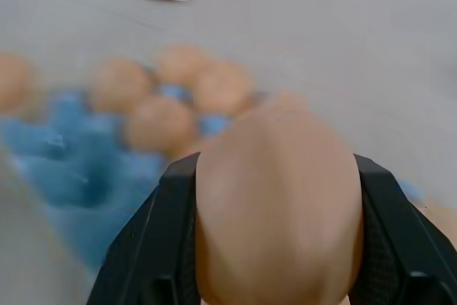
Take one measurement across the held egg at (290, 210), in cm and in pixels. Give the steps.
True size ≈ 3.2 cm
Edges: (198, 213), (361, 208)
Apparent size = √((361 - 198)² + (213 - 208)²) = 163 px
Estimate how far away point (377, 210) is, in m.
0.07
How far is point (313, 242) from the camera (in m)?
0.06
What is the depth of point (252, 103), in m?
0.23
